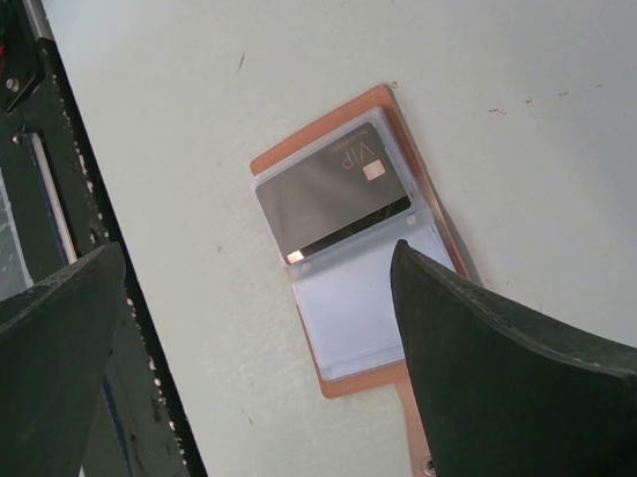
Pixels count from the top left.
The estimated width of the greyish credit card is 0.054m.
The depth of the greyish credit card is 0.290m.
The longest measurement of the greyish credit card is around 0.083m.
